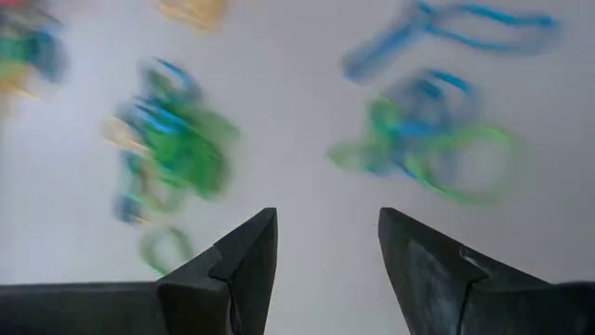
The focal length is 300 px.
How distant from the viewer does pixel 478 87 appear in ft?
0.70

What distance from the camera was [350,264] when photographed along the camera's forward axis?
23.0cm

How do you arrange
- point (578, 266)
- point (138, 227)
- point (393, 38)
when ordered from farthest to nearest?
point (138, 227)
point (393, 38)
point (578, 266)

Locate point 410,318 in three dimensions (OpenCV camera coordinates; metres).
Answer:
(0.031, 0.041, 0.084)

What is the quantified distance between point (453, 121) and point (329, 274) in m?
0.15

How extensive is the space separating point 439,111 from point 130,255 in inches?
12.59

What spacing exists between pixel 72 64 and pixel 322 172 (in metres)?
0.36

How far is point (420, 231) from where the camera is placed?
8.4 cm

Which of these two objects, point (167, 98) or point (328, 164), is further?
point (167, 98)

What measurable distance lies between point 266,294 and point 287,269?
165 mm

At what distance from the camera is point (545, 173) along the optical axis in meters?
0.19

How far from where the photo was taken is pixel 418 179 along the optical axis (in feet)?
0.72

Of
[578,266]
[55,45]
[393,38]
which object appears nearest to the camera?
[578,266]

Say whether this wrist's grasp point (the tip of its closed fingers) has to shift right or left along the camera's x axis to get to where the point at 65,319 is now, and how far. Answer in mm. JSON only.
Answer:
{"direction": "left", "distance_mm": 39}

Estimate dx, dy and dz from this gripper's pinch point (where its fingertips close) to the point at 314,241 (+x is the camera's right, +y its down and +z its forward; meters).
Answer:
(0.002, 0.038, 0.133)

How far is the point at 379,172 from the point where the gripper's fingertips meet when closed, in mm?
132

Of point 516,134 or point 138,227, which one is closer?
point 516,134

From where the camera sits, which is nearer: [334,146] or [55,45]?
[334,146]

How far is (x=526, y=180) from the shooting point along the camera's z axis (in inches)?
7.72

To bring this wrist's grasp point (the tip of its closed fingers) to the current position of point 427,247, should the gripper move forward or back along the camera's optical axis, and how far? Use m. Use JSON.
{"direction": "back", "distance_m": 0.037}

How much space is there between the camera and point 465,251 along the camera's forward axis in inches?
2.80

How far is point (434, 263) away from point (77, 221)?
1.314 feet

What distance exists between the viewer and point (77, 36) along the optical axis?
387 mm

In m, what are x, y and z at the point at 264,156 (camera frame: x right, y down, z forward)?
(-0.032, -0.012, 0.268)

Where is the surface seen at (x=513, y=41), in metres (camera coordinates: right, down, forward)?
(0.150, -0.090, 0.208)

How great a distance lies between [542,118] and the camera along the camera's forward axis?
0.646 feet
